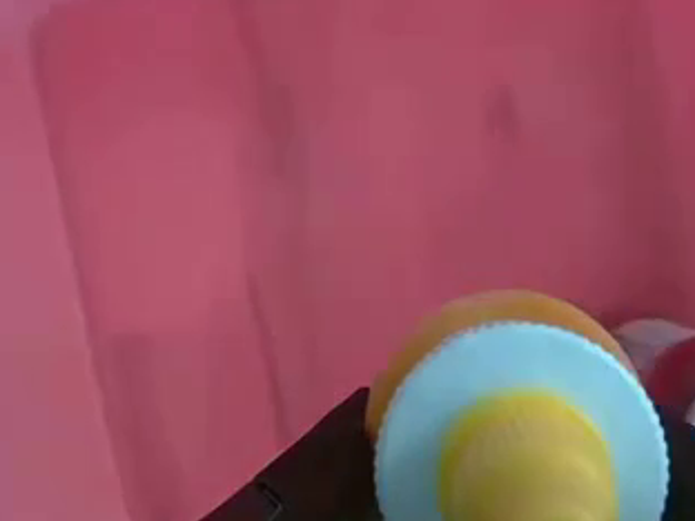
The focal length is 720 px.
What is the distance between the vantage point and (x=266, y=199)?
0.22m

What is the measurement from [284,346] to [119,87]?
8.8 centimetres

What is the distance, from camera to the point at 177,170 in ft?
0.72

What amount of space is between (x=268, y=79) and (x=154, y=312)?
0.248 feet

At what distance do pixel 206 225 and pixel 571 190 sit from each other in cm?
10.8

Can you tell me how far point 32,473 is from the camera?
8.69 inches

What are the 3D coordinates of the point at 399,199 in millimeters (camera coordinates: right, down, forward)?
(16, -18, 216)

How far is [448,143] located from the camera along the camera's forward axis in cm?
21.5

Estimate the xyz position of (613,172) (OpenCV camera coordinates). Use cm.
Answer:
(8.0, -2.7, 21.2)

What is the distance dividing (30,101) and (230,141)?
5.7cm

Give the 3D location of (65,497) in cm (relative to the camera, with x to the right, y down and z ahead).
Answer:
(-8.2, 7.0, 22.1)

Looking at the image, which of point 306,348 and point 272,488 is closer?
point 272,488

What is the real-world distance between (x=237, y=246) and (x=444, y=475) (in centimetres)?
15.6

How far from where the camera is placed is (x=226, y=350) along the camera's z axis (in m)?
0.22

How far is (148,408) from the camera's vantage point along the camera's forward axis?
8.70 inches

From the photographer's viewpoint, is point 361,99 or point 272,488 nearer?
point 272,488

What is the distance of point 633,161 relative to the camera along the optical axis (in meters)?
0.21

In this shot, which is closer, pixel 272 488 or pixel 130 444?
pixel 272 488

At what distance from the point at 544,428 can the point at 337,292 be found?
0.15 meters

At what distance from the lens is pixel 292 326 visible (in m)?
0.22

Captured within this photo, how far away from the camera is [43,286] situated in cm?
21.8
